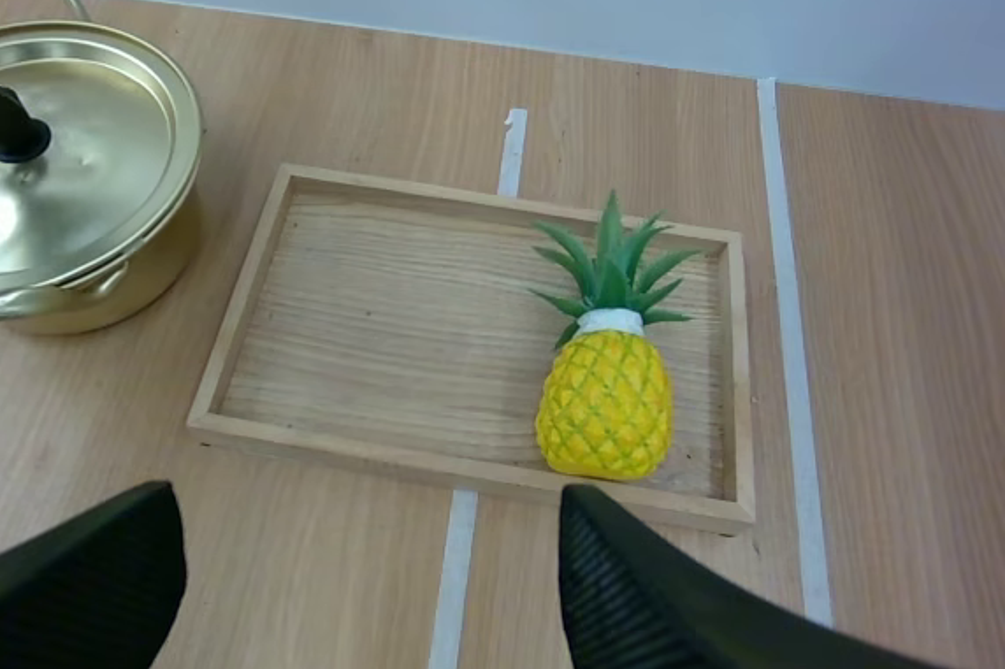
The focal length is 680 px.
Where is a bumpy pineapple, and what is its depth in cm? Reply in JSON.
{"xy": [605, 418], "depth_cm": 27.6}
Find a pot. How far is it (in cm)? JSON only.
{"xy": [53, 234], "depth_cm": 30.2}
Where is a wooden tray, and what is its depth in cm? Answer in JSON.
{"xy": [385, 339], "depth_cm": 35.2}
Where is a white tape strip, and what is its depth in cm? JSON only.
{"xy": [807, 492], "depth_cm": 32.9}
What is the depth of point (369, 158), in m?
0.417
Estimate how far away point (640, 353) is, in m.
0.291
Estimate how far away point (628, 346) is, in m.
0.292
